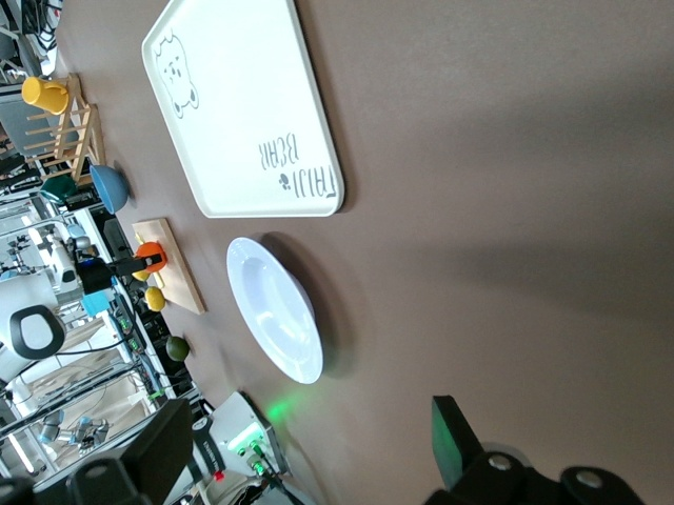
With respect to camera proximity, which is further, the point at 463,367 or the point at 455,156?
the point at 463,367

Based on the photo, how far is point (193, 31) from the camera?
472mm

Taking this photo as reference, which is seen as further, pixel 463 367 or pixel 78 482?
pixel 463 367

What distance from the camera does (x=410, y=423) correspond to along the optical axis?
45.8cm

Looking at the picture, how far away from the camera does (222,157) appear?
54.6cm

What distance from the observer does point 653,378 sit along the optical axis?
233mm

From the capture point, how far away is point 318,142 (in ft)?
1.245

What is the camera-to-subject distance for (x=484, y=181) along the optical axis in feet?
0.875

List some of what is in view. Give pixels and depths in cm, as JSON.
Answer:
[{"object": "plate", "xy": [277, 306], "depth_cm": 59.7}]

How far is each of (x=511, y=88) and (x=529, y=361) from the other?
19.0 cm

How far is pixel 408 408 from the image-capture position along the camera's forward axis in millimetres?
447

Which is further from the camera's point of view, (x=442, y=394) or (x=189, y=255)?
(x=189, y=255)

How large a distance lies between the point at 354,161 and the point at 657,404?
27.0 centimetres

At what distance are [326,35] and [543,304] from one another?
25.9 centimetres

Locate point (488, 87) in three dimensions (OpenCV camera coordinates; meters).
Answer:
(0.088, -0.099, 0.240)

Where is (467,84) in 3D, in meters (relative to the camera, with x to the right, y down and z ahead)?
(0.079, -0.105, 0.250)

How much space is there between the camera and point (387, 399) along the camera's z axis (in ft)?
1.558

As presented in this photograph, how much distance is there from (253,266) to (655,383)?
0.460 m
